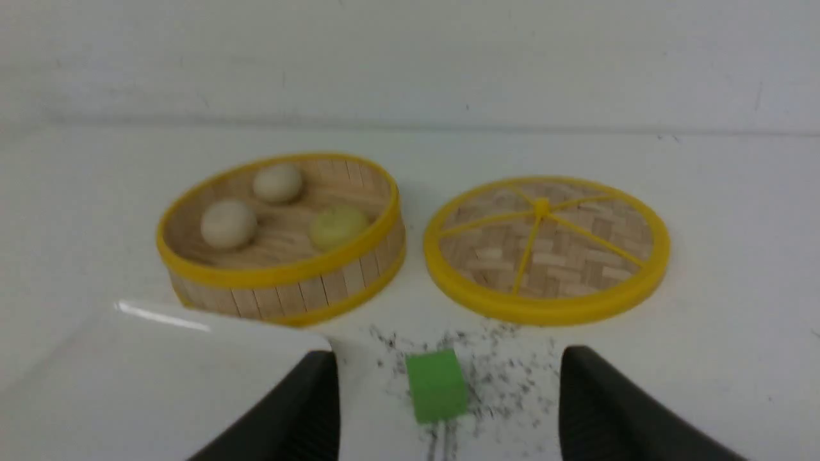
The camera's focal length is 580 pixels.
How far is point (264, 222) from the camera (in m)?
0.582
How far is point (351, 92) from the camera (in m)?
0.832
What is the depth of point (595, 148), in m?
0.715
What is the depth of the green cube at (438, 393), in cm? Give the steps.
Real span ≈ 4.5 cm
Opposite edges: (431, 352), (443, 419)
Span in the image = sqrt((443 - 431)^2 + (419 - 352)^2) = 68 px
Depth = focal length * real span / span in the image = 580 * 4.5 / 68 = 38.4 cm
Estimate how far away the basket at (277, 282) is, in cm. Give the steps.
Real span ≈ 20.2 cm
Opposite edges: (168, 269), (400, 215)
Span in the image = sqrt((400 - 168)^2 + (269 - 215)^2) = 238 px
Depth = focal length * real span / span in the image = 580 * 20.2 / 238 = 49.2 cm
